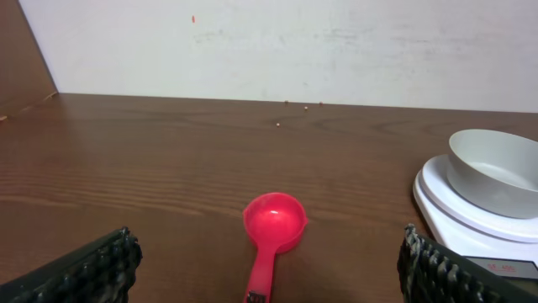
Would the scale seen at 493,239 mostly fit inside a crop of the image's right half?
yes
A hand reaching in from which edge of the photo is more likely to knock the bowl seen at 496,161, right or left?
right
